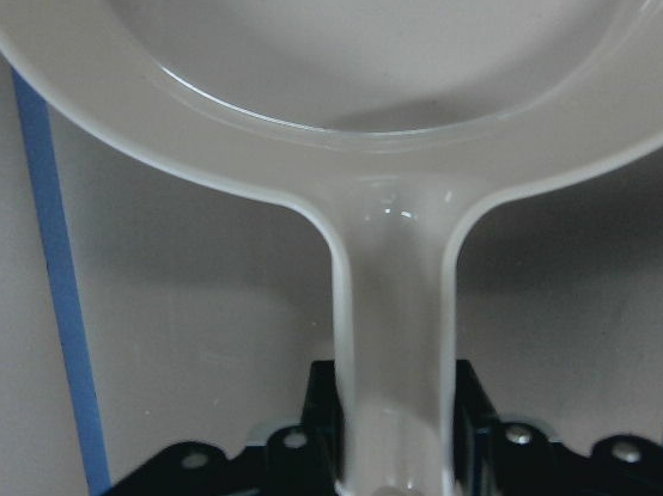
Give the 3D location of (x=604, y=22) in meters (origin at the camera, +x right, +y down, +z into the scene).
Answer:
(0.088, -0.073, 0.178)

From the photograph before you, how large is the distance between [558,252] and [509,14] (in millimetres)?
85

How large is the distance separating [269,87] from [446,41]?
2.35 inches

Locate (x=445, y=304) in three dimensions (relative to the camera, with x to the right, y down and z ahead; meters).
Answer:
(0.029, 0.014, 0.140)

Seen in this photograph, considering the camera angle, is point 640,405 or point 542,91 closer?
point 542,91

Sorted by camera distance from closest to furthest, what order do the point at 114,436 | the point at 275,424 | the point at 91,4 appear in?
1. the point at 275,424
2. the point at 91,4
3. the point at 114,436

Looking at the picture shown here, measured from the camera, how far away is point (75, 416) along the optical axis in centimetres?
22.2

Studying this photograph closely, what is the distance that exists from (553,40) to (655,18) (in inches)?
1.16

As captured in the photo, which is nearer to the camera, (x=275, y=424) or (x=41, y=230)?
(x=275, y=424)

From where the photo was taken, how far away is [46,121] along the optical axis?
0.19 m

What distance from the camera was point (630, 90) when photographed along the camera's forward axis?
0.514ft

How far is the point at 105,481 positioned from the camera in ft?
0.75

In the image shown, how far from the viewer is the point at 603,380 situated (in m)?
0.22

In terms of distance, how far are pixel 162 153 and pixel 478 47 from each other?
0.11 m

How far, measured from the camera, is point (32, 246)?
204 mm

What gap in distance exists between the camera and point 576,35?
179 mm

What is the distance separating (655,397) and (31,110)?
25.5 centimetres

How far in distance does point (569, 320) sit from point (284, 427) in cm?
14.1

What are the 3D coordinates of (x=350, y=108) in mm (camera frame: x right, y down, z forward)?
(6, -47, 188)

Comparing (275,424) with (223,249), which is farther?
(223,249)

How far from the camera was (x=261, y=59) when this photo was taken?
18.3cm

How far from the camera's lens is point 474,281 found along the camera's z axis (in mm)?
206

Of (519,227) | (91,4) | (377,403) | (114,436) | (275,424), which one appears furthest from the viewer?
(114,436)
